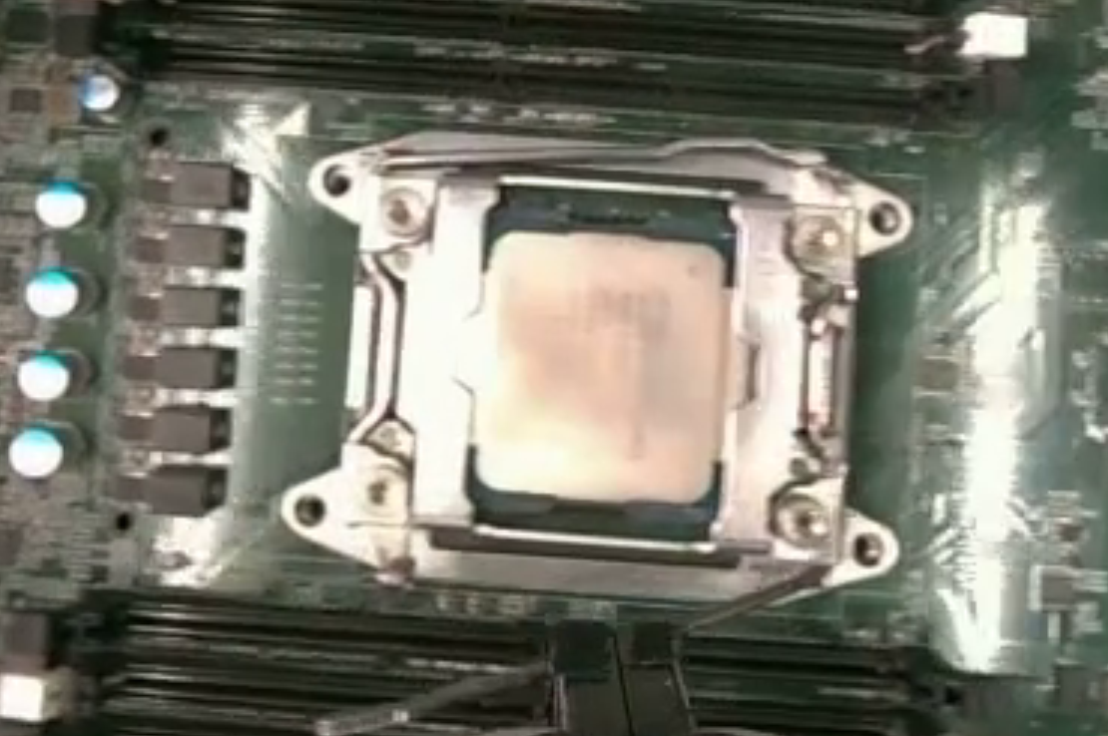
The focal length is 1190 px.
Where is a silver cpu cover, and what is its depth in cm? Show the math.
Position in the image: (435, 387)
Edge pixels: (354, 358), (850, 376)
Size in the image = sqrt((850 - 354)^2 + (376 - 358)^2) = 496 px
Real size ≈ 8.2 cm
Distance = focal length * real size / size in the image = 1190 * 8.2 / 496 = 19.7 cm
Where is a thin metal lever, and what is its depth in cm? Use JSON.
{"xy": [423, 698], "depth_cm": 19.3}
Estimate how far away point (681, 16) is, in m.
0.206
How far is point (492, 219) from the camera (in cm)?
20.0
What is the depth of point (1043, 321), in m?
0.203
